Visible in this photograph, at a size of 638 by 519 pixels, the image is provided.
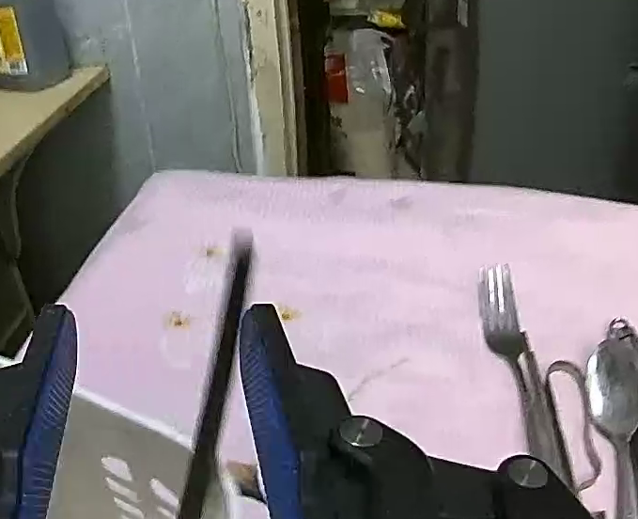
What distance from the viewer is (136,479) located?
166 mm

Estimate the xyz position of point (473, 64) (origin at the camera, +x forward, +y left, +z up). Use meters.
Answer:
(1.075, -0.321, 0.364)

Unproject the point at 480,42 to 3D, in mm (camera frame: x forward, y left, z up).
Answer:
(1015, -324, 387)

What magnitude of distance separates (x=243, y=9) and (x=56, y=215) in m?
0.475

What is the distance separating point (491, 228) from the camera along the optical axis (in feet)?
1.342

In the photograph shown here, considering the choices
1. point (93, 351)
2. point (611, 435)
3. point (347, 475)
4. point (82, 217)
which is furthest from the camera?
point (82, 217)

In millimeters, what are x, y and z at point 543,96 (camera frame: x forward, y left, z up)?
(1071, -466, 299)

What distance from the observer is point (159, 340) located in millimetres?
327

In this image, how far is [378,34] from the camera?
64.66 inches

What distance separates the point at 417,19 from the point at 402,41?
11.9 centimetres

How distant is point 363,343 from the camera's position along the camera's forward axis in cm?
33.2

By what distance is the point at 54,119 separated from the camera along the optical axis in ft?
2.003

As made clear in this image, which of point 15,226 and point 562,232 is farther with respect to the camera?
point 15,226

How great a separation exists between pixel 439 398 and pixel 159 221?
23.2 cm

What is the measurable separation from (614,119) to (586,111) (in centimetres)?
7.5

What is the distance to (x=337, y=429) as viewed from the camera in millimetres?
83

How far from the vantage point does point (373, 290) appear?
0.365 meters

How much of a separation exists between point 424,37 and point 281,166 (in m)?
0.892

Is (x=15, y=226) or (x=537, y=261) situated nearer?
(x=537, y=261)

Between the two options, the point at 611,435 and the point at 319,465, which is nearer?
the point at 319,465

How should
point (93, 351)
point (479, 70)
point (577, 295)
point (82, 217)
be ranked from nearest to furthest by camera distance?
point (93, 351)
point (577, 295)
point (82, 217)
point (479, 70)

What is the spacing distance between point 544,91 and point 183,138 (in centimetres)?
72.4

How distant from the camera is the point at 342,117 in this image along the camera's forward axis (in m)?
1.645
